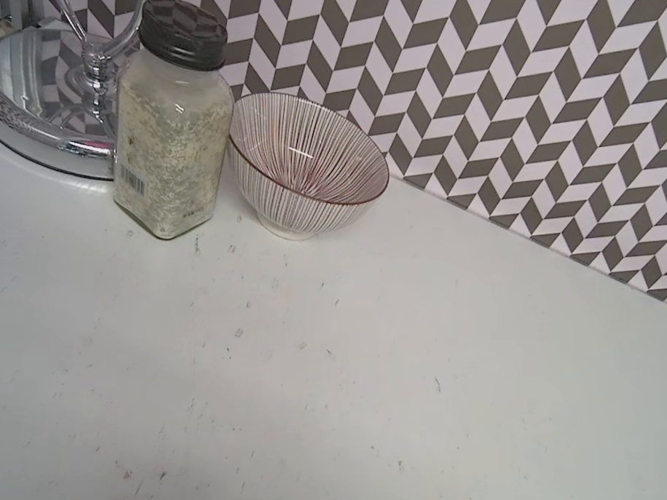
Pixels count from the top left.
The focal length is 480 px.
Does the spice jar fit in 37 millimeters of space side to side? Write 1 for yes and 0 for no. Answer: 0
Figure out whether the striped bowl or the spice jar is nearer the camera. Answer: the spice jar
